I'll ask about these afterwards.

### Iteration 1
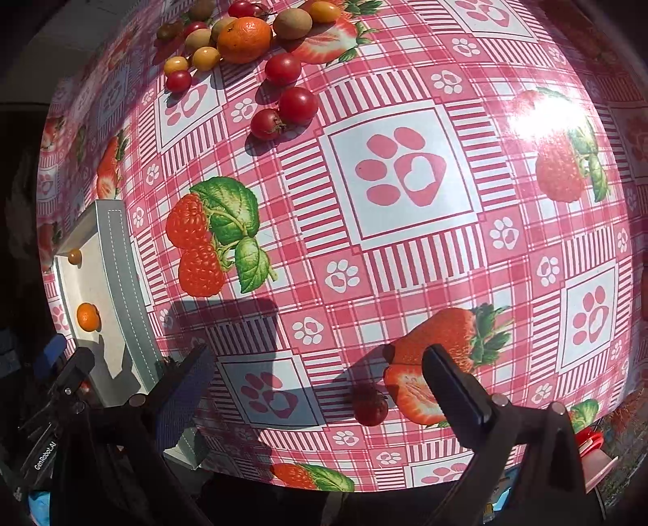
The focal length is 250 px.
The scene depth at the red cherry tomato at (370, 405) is 13.3 centimetres.
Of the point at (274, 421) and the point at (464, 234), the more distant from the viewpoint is the point at (274, 421).

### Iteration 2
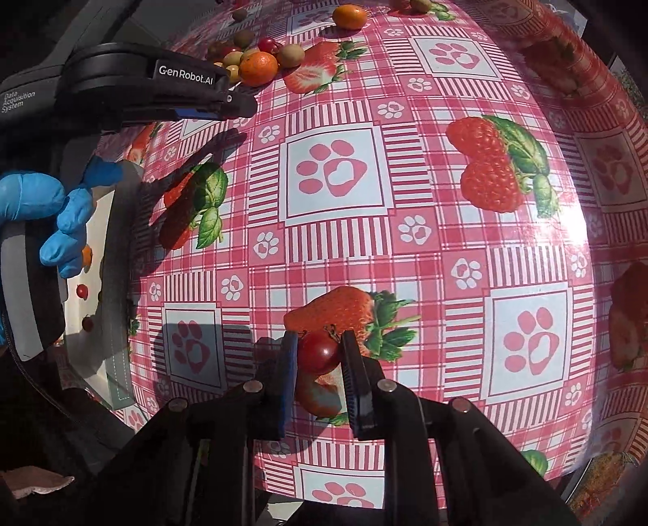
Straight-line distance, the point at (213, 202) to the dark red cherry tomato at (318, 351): 13.8 centimetres.
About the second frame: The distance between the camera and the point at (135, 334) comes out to 20.0 centimetres.
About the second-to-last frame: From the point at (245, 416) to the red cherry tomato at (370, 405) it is 11.6 centimetres.
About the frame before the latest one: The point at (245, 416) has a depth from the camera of 18.5 centimetres.
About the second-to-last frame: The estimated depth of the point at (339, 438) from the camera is 16.3 centimetres.
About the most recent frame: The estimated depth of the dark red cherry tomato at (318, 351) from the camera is 11.7 centimetres.
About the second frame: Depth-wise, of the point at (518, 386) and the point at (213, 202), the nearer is the point at (518, 386).
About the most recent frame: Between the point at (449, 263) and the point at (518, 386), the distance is 9.3 centimetres.
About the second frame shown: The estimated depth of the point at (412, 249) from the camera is 13.3 centimetres.
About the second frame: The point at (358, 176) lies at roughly 14.4 centimetres from the camera.
